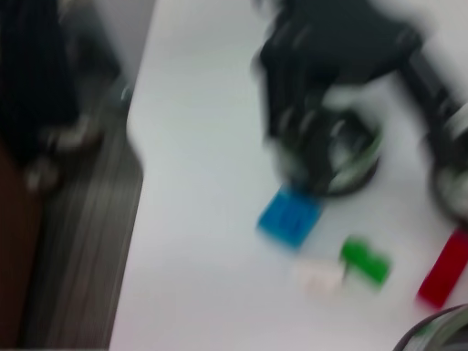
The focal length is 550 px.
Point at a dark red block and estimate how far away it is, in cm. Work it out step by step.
Location: (437, 286)
Opposite edges: (428, 302), (467, 234)
Apparent size = sqrt((467 - 428)**2 + (302 - 234)**2) = 78 px
Real size ~ 5.0 cm
Depth = focal length * real size / apparent size = 550 * 5.0 / 78 = 35.3 cm
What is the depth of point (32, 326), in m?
1.11
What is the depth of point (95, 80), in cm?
153.2
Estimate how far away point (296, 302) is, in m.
0.35
